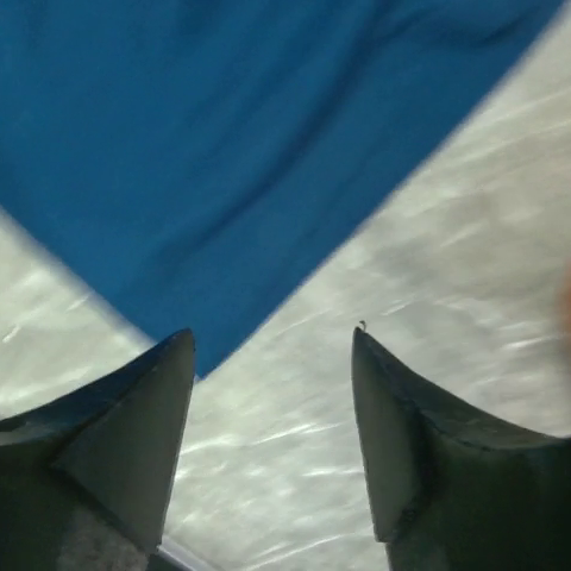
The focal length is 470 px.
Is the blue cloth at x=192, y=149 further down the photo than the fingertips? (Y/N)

N

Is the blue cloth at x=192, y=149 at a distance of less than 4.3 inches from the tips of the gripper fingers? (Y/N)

N

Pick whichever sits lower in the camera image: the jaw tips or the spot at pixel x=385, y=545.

the spot at pixel x=385, y=545

